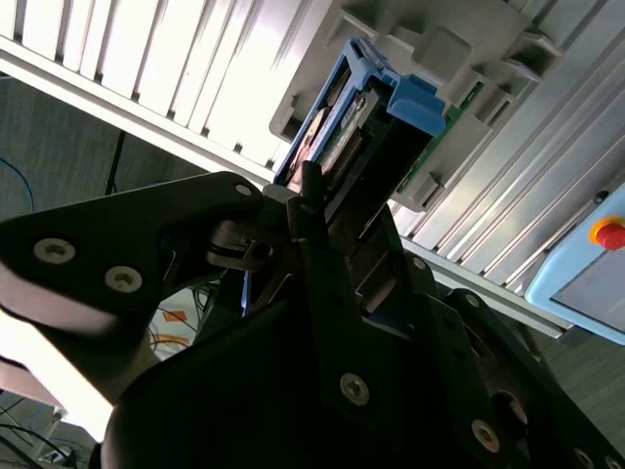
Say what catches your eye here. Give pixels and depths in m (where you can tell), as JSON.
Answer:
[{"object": "disk", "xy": [347, 121]}, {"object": "flat grey plastic fixture plate", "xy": [449, 44], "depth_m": 0.243}]

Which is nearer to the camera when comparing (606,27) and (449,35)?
(449,35)

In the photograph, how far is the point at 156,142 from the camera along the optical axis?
43.3 centimetres

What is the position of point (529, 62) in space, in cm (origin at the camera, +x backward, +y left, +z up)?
(-35.2, -20.1, 15.7)

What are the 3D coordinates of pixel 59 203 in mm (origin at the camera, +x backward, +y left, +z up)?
(-1415, 933, 105)

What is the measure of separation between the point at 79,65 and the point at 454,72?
0.368m

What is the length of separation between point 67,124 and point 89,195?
260 millimetres

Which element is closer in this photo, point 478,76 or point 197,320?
point 478,76

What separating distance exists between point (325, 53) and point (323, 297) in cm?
34.5

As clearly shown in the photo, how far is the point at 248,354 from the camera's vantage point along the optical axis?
2.83 inches

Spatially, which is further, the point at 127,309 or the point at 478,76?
the point at 478,76

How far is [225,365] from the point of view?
68 mm

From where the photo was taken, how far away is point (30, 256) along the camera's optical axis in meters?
0.068

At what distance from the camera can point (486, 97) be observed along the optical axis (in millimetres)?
386

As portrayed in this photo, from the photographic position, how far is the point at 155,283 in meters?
0.074

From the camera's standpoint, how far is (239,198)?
0.352 feet

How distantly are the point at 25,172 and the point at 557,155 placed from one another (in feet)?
5.223

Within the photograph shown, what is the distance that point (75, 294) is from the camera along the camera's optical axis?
0.065 metres
